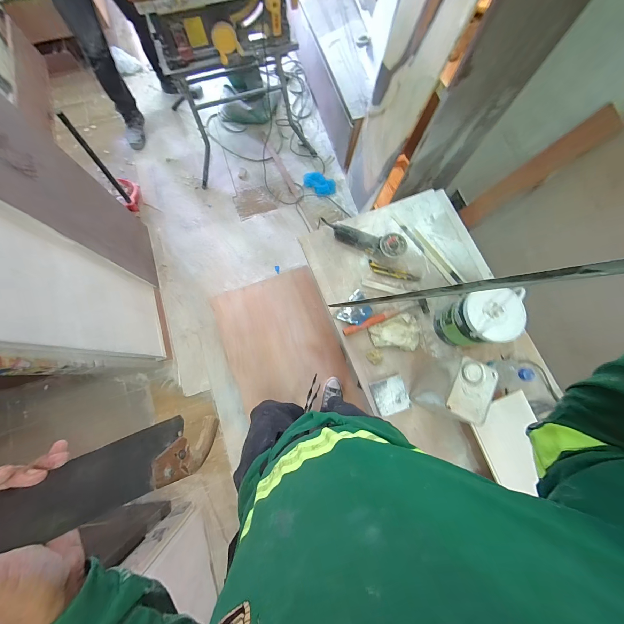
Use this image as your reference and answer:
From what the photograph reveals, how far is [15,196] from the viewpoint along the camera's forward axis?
2.649 feet

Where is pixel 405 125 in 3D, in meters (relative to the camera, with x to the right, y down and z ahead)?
(0.380, -0.759, 1.067)

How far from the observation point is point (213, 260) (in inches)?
63.52

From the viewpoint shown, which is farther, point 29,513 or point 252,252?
point 252,252

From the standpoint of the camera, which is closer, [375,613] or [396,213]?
[375,613]

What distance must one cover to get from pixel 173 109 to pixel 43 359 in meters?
1.92

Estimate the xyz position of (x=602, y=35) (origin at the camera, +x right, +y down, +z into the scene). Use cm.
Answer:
(78.8, -75.1, 71.3)

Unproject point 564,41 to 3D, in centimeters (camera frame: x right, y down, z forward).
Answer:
(76.7, -82.3, 79.9)

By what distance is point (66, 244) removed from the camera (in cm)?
92.7

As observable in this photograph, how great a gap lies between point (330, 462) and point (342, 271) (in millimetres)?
768

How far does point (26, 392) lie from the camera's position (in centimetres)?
142.6

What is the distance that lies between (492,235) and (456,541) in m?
1.34

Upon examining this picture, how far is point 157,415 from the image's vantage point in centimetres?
141.2

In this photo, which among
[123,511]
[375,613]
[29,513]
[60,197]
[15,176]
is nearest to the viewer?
[375,613]

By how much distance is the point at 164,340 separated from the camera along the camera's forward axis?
1.43m

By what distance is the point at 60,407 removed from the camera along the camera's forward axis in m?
1.51

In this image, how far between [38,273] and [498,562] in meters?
1.22

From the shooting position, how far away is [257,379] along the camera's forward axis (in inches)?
56.44

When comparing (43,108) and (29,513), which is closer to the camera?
(29,513)

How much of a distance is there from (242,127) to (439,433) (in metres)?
2.18

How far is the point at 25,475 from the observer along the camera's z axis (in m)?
0.26

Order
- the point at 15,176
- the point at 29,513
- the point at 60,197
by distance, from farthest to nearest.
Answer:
1. the point at 60,197
2. the point at 15,176
3. the point at 29,513

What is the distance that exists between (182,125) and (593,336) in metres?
2.56
